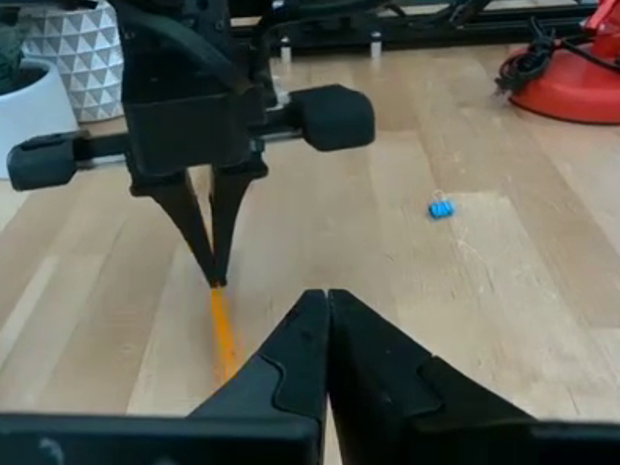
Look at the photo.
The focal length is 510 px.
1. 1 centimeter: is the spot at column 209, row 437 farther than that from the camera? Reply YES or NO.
YES
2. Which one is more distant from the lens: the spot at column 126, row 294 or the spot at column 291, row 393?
spot at column 126, row 294
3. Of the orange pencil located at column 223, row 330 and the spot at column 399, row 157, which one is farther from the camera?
spot at column 399, row 157
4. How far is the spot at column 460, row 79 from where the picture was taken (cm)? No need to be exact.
56
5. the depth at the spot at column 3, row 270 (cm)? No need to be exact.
33
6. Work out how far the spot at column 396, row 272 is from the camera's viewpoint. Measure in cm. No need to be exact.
32
